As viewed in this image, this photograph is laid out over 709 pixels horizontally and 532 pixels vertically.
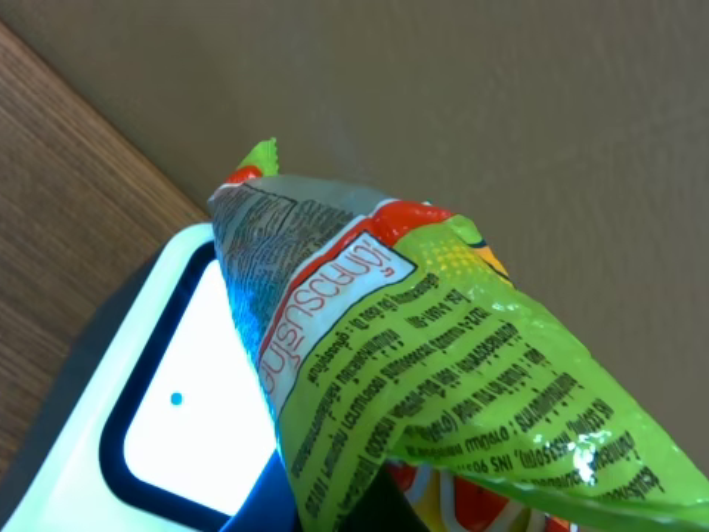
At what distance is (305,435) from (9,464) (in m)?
0.156

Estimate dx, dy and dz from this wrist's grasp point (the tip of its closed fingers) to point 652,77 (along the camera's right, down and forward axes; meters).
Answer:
(0.094, -0.091, 0.052)

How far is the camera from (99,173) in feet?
0.700

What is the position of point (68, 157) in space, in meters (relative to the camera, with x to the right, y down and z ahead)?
(-0.127, -0.048, 0.204)

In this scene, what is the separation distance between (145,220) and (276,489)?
19.1 centimetres

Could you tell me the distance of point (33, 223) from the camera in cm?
18.6

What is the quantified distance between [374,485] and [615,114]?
0.145m

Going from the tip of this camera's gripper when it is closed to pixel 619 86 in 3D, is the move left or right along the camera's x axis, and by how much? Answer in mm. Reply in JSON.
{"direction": "right", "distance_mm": 87}

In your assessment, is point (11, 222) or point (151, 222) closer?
point (11, 222)

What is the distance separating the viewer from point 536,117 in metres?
0.166

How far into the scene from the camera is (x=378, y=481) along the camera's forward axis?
67mm

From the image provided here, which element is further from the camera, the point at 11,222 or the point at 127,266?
the point at 127,266

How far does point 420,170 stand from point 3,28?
19.0cm

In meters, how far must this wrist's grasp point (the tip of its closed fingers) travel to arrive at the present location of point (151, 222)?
0.170

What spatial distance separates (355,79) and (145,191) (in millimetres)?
119

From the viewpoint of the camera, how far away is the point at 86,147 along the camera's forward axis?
212 millimetres

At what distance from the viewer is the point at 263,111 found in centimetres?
20.0

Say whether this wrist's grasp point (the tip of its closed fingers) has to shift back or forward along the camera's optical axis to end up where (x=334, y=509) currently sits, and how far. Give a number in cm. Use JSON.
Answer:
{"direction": "back", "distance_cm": 3.2}

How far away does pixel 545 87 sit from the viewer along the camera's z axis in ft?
0.518

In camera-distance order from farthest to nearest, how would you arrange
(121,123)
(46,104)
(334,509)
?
(121,123) > (46,104) > (334,509)

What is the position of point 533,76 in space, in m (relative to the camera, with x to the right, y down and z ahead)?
(0.057, -0.061, 0.156)

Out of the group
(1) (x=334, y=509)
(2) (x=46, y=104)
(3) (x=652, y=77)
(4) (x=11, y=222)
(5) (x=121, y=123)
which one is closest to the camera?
(1) (x=334, y=509)

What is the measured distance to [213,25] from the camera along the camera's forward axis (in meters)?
0.179

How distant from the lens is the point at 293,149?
8.25 inches

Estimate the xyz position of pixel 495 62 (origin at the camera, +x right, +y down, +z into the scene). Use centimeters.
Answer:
(4.6, -6.6, 15.7)

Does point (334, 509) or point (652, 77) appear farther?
point (652, 77)
